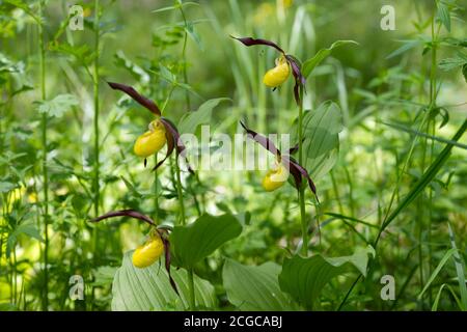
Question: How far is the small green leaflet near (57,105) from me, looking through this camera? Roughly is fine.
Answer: Around 102cm.

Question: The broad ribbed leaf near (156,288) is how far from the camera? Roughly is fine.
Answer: Around 96cm.

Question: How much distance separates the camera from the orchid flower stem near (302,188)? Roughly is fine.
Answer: Around 92cm.

